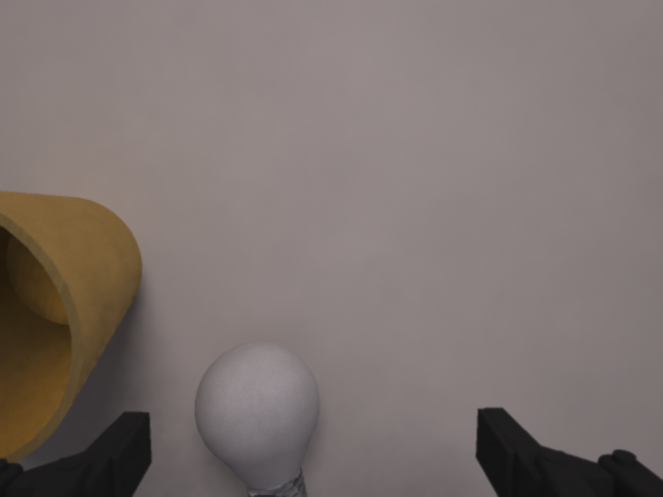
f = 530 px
Seen from the camera, the point at (131, 395) lies at a depth of 252 millimetres.
As far as I can tell, the cup at (36, 313) is 239 millimetres from the camera.
The depth of the point at (565, 379) is 257 millimetres.
The camera's distance to the point at (375, 339) is greater than its distance to the point at (18, 349) by 34 millimetres.
The range from the camera to the point at (297, 274) is 243 millimetres.
